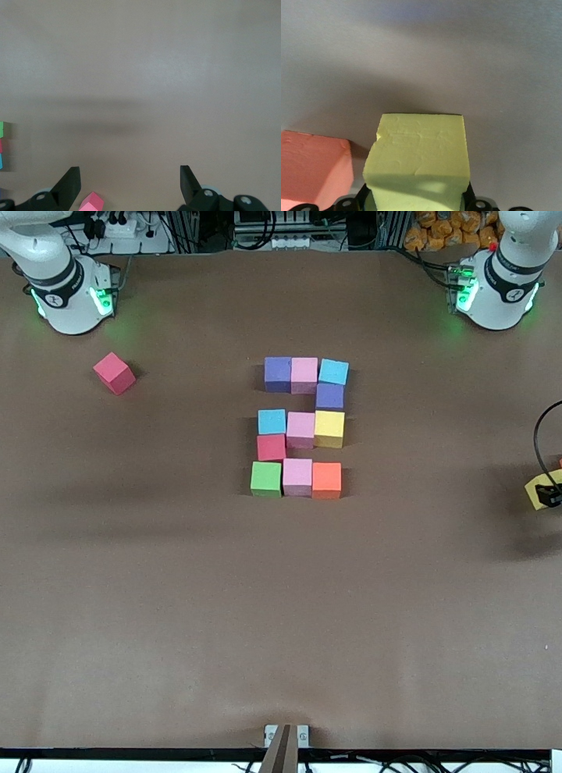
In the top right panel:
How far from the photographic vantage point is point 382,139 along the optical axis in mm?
145

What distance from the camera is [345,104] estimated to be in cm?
16.8

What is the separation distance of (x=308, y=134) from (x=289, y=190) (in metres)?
0.056

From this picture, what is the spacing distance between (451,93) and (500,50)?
0.045m

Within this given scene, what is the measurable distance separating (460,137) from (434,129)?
2.0 cm

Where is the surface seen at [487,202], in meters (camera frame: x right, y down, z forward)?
(0.037, 0.054, 0.115)

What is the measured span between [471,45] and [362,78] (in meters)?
0.079

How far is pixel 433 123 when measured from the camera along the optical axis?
6.18 inches

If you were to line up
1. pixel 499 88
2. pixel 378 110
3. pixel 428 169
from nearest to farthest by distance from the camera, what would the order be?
1. pixel 428 169
2. pixel 499 88
3. pixel 378 110

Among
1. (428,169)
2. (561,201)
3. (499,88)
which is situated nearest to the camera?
(428,169)

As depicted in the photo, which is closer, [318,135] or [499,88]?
[499,88]

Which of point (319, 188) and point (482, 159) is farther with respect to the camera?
point (482, 159)

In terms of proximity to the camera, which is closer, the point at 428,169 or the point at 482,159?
the point at 428,169

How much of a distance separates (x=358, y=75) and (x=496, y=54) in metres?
0.096

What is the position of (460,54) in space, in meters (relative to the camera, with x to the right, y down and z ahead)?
(0.025, -0.033, 0.138)

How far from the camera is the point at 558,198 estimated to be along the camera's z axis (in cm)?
21.5

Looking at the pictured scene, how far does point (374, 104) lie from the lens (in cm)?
16.6

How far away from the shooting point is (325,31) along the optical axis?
138mm

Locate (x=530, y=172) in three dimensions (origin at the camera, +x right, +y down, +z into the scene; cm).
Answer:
(10.5, 6.5, 19.6)

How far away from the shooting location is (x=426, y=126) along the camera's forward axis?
0.155 m

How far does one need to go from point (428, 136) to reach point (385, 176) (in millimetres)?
40

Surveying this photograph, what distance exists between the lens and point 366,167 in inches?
4.95

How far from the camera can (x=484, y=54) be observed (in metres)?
0.136
